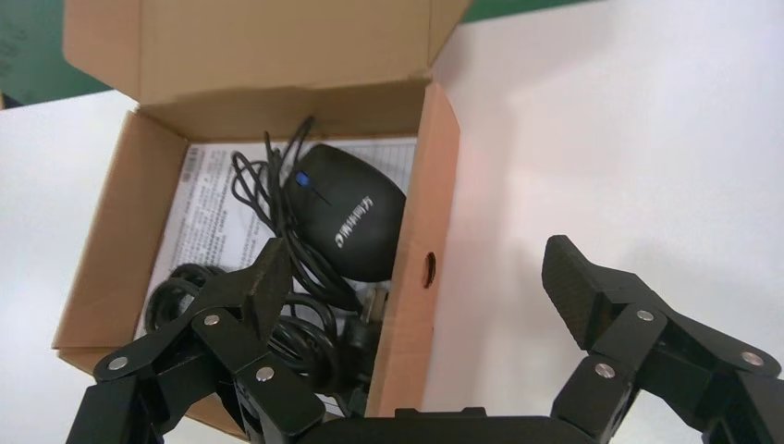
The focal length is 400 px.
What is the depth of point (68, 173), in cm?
37.3
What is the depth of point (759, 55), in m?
0.176
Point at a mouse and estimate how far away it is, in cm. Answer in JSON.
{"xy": [347, 201], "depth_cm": 19.3}
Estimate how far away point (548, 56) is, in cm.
21.3
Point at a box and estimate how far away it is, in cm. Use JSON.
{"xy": [229, 67], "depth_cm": 22.4}
